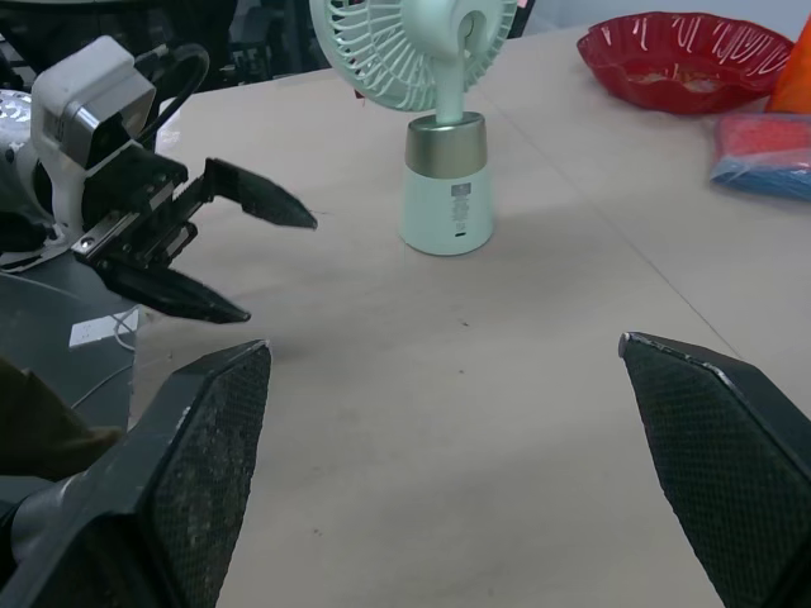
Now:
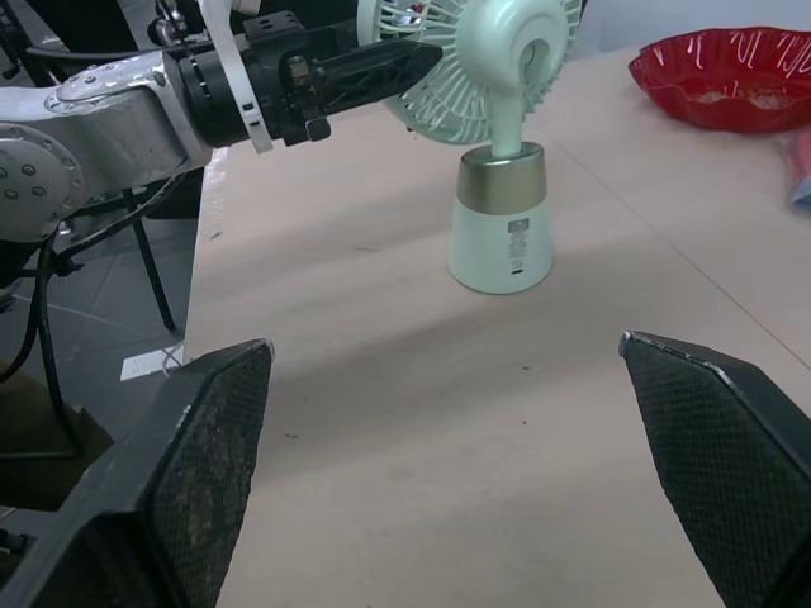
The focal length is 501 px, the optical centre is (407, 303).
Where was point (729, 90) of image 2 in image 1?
[670, 72]
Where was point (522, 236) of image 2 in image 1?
[465, 199]
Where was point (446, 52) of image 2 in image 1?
[392, 21]
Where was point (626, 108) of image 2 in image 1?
[573, 84]
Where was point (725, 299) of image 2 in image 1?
[645, 264]
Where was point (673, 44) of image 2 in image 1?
[620, 25]
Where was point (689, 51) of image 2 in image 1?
[635, 32]
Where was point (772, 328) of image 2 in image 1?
[682, 290]
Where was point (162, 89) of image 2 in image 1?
moved
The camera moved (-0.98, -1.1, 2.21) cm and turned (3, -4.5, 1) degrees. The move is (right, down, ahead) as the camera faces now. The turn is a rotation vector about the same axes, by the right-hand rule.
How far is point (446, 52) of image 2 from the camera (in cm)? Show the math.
In image 1: (392, 21)
Lens distortion: small
Without the rotation = (392, 21) rotated by (-3, 4.5, -1) degrees = (427, 54)
Parallax in x = 427 - 446 = -19 px
Pixels from centre = 427 - 407 = 20 px
Depth = (focal length * move right - pixels from centre * move ahead) / parallax = (501 * (-0.98) - 20 * 2.21) / (-19) = (-490.98 - 44.2) / (-19) = -535.18 / (-19) = 28.2 cm
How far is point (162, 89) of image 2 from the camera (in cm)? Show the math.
In image 1: it moved, so can't triangulate
Depth ~ 23.3 cm
